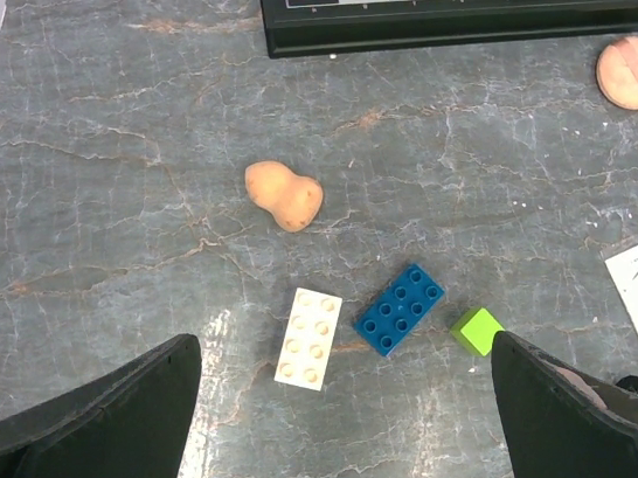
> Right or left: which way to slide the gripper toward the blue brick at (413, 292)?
Right.
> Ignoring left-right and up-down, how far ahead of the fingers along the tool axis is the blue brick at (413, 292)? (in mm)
Approx. 141 millimetres.
